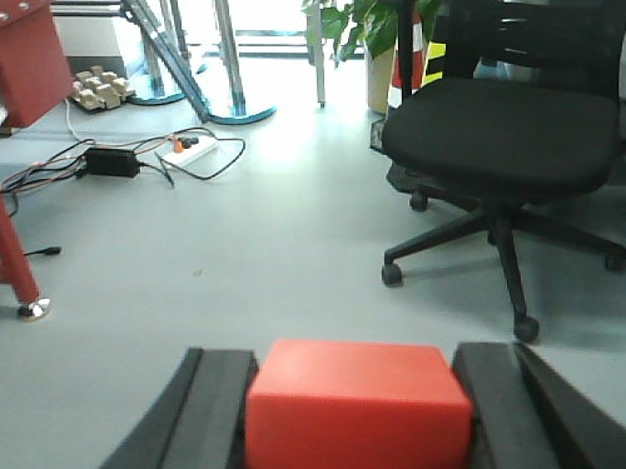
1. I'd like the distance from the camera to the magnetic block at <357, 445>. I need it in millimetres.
91 millimetres
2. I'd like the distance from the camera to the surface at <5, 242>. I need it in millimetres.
1497 millimetres
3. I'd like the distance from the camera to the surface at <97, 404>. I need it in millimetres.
1344 millimetres
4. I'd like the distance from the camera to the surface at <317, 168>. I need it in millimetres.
2144 millimetres
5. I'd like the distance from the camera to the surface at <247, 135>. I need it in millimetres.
2393 millimetres
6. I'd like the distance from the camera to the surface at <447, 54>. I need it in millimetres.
1625 millimetres
